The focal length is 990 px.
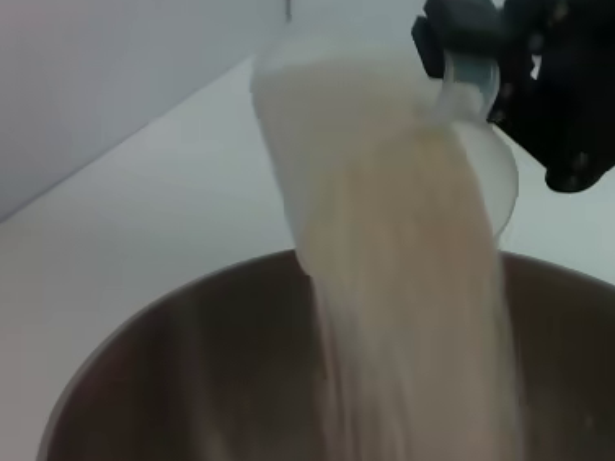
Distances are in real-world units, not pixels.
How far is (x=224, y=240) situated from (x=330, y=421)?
19.8 centimetres

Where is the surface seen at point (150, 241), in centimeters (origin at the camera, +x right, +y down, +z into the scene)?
(-8.8, 0.6, 56.4)

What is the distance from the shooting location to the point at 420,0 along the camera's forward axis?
2.737 ft

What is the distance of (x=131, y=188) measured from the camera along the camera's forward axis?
24.38 inches

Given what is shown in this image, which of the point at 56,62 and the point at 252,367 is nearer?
the point at 252,367

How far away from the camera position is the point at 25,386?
0.45 meters

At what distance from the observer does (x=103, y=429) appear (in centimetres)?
31.7

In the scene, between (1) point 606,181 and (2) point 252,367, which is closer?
(2) point 252,367

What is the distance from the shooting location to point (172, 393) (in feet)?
1.15

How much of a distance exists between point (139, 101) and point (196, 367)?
1.197ft

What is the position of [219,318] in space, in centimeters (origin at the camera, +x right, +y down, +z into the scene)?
(-3.2, 3.2, 36.6)

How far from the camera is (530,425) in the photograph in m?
0.39

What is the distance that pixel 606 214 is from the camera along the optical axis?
596 mm

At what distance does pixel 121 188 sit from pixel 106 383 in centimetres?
31.3

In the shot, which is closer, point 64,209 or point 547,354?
point 547,354

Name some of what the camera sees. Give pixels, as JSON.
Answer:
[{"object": "grain cup", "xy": [493, 155]}]

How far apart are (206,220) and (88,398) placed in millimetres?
280

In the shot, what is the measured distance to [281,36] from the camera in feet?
2.89
